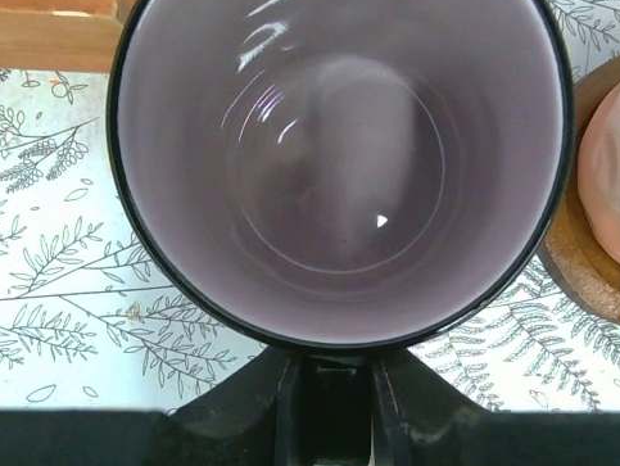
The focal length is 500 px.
The depth of point (591,295) exceeds that of the mauve cup located at (340,135) by one inch.
The depth of point (401,164) exceeds that of point (23,464) by four inches.
The depth of the wooden coaster located at (597,279) is seven inches.
The depth of point (412,294) is four inches.
